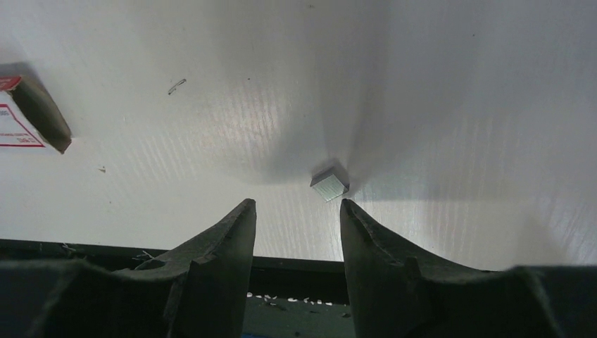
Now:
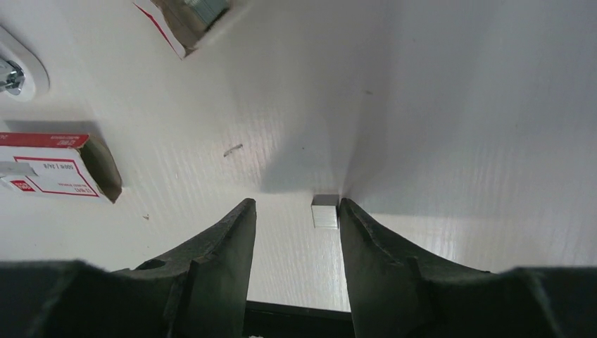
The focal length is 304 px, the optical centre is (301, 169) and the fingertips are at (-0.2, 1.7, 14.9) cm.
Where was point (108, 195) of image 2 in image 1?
[54, 145]
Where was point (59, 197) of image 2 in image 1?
[5, 151]
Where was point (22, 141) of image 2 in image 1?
out of view
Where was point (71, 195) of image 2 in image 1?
[14, 146]
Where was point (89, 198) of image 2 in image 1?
[34, 148]
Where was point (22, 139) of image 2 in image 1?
out of view
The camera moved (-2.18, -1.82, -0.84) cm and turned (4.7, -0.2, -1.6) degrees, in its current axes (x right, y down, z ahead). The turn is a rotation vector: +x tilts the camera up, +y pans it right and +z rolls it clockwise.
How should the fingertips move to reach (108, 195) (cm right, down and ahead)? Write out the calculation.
In image 1: (54, 145)
Lens distortion: small
With the camera's turn undone = (54, 145) rotated by (-4.7, 0.2, 1.6) degrees = (57, 163)
Shift in x = 57 - 108 = -51 px
Pixels from centre = 57 - 301 = -244 px
Depth = (focal length × move right - pixels from centre × move ahead) / shift = (304 × (-2.18) - (-244) × (-0.84)) / (-51) = (-662.72 - 204.96) / (-51) = -867.68 / (-51) = 17.0 cm
Right of the camera = (x - centre x) × depth / focal length = (108 - 301) × 17.0 / 304 = -10.8 cm
Down from the camera = (y - centre y) × depth / focal length = (195 - 169) × 17.0 / 304 = 1.5 cm
From the fingertips = (right, down, depth) - fingertips = (-10.8, 1.5, 17.0) - (-0.2, 1.7, 14.9) = (-10.6, -0.2, 2.1) cm
Between the fingers? no
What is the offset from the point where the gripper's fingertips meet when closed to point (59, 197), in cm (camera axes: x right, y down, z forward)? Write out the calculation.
In image 1: (5, 151)
Lens distortion: small
With the camera's turn undone = (5, 151) rotated by (-4.7, 0.2, 1.6) degrees = (8, 168)
Shift in x = 8 - 59 = -51 px
Pixels from centre = 8 - 301 = -293 px
Depth = (focal length × move right - pixels from centre × move ahead) / shift = (304 × (-2.18) - (-293) × (-0.84)) / (-51) = (-662.72 - 246.12) / (-51) = -908.84 / (-51) = 17.8 cm
Right of the camera ≈ -14.4 cm
Down from the camera ≈ 1.7 cm
From the fingertips = (right, down, depth) - fingertips = (-14.4, 1.7, 17.8) - (-0.2, 1.7, 14.9) = (-14.2, 0.0, 2.9) cm
Between the fingers? no
